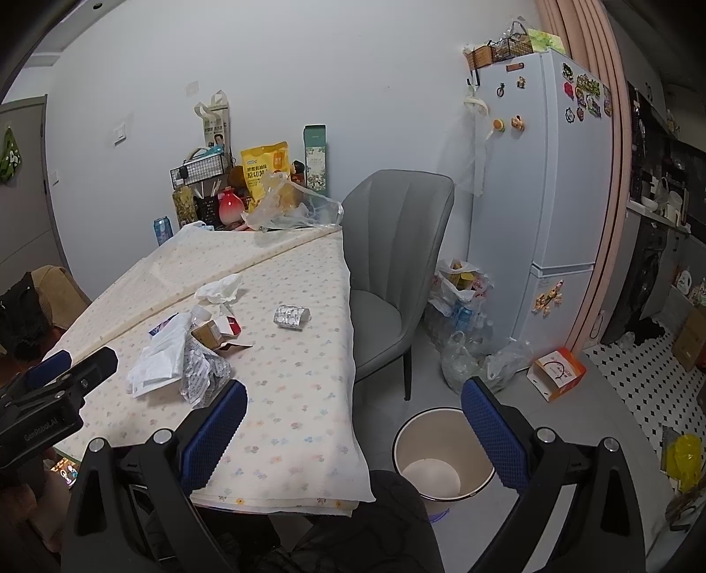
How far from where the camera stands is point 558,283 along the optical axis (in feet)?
2.911

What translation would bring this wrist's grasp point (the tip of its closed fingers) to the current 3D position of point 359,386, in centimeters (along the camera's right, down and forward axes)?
(2.9, 34.8, 107.1)

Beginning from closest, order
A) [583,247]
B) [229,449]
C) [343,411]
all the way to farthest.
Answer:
[229,449] < [343,411] < [583,247]

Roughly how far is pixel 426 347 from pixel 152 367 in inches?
51.77

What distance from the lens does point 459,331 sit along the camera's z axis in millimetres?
1079

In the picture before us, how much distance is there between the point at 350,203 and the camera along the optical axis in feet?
3.202

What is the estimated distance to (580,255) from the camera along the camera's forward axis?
83.8 cm

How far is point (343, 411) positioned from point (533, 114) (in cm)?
109.2

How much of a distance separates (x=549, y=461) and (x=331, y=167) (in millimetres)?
1243

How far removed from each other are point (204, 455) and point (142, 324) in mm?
485

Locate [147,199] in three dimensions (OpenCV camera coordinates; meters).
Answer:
(-1.064, -0.529, 1.026)

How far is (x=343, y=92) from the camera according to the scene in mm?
925

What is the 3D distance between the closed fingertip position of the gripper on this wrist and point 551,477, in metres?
0.099

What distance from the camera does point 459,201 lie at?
1.222m

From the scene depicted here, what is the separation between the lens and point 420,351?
1367 millimetres

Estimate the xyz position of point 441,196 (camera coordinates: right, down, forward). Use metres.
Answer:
(0.249, -0.299, 0.700)

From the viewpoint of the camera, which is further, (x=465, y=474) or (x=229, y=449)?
(x=465, y=474)

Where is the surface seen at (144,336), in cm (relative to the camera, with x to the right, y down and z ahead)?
(-36.6, 5.9, 37.1)

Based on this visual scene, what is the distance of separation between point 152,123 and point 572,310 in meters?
2.243

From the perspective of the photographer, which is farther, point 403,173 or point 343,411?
point 403,173

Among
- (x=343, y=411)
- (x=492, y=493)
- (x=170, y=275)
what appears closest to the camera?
(x=343, y=411)

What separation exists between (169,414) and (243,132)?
1.175 meters

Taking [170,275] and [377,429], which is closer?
[170,275]

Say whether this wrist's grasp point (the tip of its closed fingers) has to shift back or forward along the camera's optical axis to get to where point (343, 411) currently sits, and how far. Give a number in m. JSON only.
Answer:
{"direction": "forward", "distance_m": 0.135}

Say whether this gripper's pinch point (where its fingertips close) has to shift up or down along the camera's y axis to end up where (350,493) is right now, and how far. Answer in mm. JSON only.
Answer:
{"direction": "down", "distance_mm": 132}

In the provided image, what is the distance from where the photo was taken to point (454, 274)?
1.257 m

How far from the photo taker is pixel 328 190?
115.3cm
